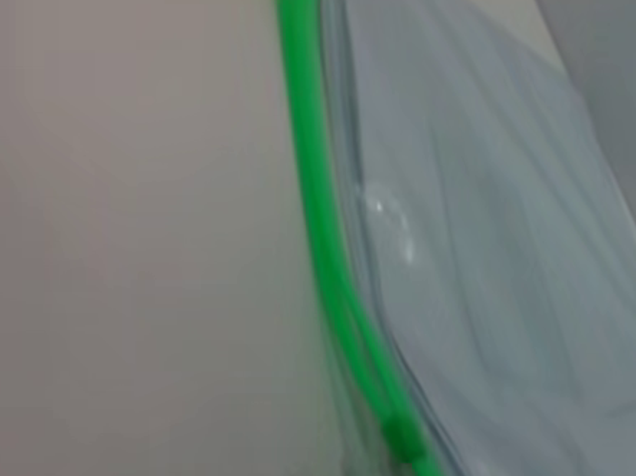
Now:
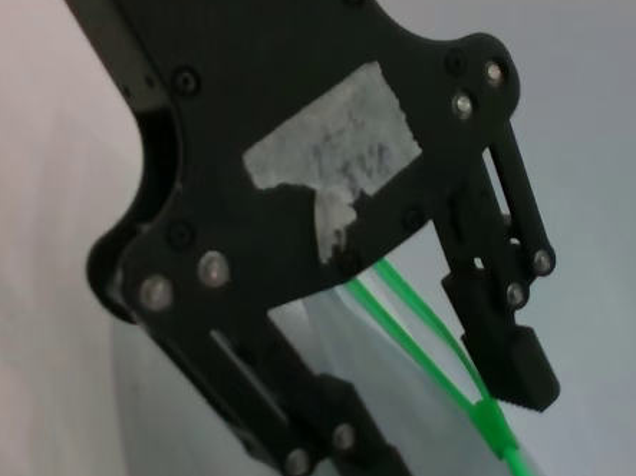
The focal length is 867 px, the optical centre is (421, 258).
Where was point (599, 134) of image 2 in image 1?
out of view
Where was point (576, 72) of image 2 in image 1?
out of view
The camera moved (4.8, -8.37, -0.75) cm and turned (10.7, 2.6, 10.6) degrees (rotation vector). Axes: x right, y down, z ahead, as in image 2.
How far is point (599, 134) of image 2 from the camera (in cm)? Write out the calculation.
Same point in image 1: out of view, so can't triangulate
Depth by eye ≈ 50.8 cm
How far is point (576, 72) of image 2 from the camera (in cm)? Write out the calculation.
Same point in image 1: out of view, so can't triangulate
Depth by eye ≈ 52.5 cm
